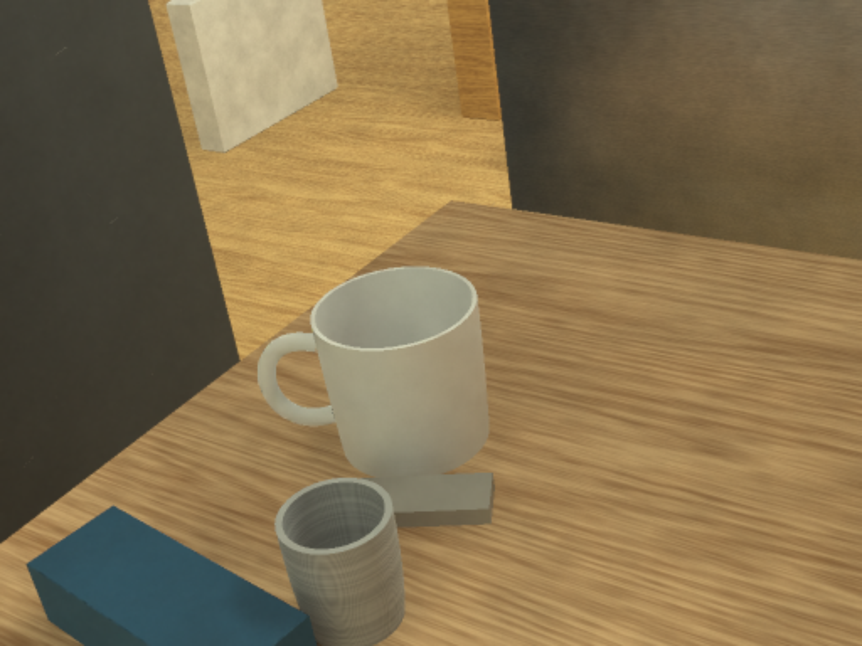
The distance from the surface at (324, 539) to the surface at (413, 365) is 9.9 centimeters.
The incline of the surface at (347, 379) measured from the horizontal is 88 degrees.
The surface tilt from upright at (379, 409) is 2 degrees.
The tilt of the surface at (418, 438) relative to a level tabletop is 87 degrees.
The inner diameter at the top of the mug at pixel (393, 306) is 8.4 centimeters.
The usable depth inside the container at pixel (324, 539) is 5.5 centimeters.
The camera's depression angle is 30 degrees.
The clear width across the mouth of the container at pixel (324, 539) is 4.6 centimeters.
